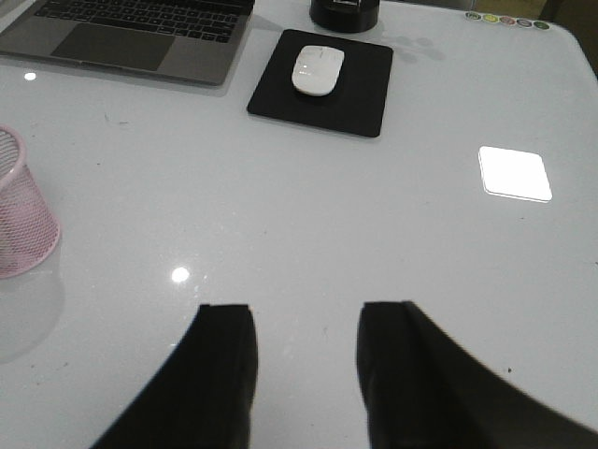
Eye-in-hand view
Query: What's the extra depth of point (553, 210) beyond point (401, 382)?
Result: 40.4 cm
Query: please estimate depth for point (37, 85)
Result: 55.9 cm
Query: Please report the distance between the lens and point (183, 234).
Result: 43.4 cm
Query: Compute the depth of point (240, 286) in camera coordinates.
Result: 40.2 cm
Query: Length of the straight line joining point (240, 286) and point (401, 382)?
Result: 32.4 cm
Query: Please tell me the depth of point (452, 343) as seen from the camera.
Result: 9.4 cm
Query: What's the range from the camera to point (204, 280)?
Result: 40.4 cm
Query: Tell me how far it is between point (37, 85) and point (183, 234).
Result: 29.6 cm
